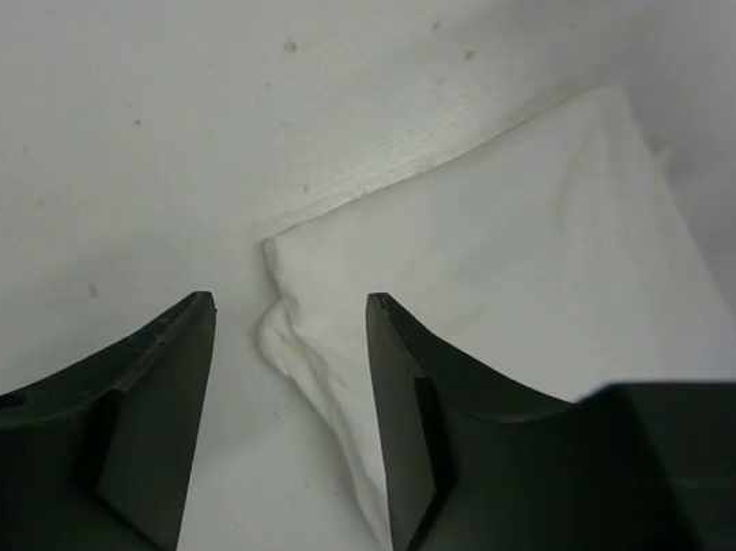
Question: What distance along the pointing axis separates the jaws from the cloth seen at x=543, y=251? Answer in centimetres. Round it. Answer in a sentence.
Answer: The fingertips would draw even with the cloth after a forward move of 11 cm.

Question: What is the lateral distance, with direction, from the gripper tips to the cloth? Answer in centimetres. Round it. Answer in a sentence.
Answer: Seen from the wrist camera, the cloth is offset from the fingertips by 14 cm to the right.

